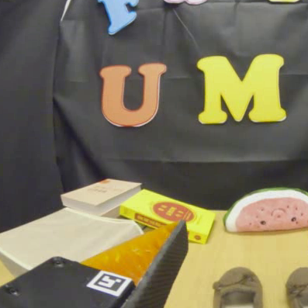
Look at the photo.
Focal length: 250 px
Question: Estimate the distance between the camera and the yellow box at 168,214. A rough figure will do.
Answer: 74 centimetres.

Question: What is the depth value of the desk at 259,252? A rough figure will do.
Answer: 56 centimetres.

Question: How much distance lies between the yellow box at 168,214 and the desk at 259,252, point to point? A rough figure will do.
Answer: 29 centimetres.

